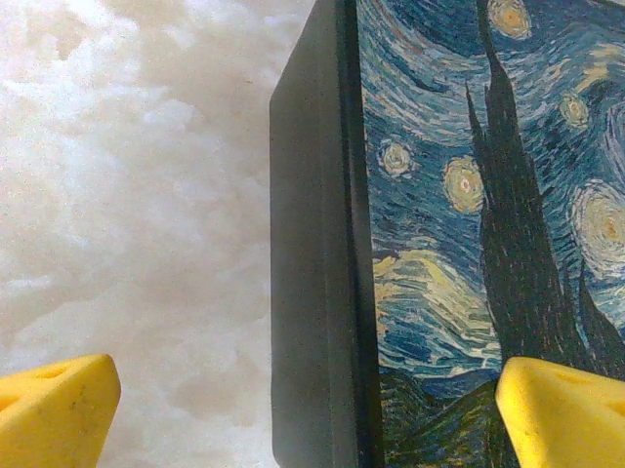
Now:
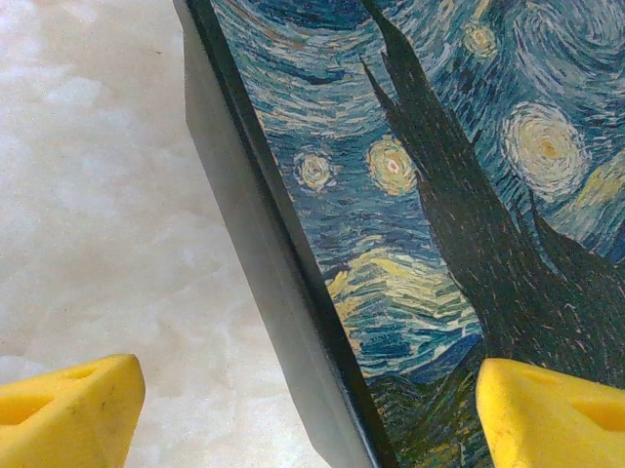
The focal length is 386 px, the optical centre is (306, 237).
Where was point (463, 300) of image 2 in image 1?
moved
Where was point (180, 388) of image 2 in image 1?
[252, 416]
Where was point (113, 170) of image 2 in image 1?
[201, 194]
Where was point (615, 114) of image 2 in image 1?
out of view
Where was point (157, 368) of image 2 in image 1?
[232, 394]
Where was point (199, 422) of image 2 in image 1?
[268, 452]
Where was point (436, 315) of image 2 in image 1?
moved
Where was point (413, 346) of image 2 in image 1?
moved
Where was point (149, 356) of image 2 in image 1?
[225, 382]
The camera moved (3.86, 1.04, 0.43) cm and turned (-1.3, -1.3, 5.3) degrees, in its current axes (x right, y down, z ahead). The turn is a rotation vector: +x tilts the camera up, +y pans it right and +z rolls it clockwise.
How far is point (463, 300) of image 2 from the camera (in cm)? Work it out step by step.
Match in image 1: it moved, so can't triangulate
Estimated depth ≈ 9.6 cm
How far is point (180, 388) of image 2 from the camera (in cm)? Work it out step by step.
Match in image 1: (252, 416)
Lens distortion: small
With the camera's turn undone = (252, 416) rotated by (1.3, 1.3, -5.3) degrees = (278, 409)
Parallax in x = 278 − 180 = 98 px
Pixels from centre = 278 − 306 = -28 px
Depth = (focal length × move right − pixels from centre × move ahead) ÷ parallax = (386 × 3.86 − (-28) × 0.43) ÷ 98 = (1489.96 − (-12.04)) ÷ 98 = 1502 ÷ 98 = 15.3 cm
